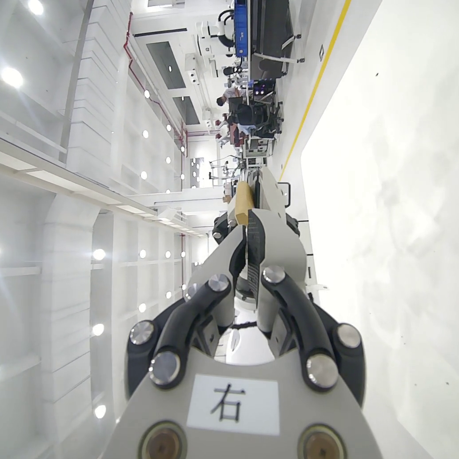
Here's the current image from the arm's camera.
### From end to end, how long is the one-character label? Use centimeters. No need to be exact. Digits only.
3

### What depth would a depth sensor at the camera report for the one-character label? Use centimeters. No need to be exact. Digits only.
6

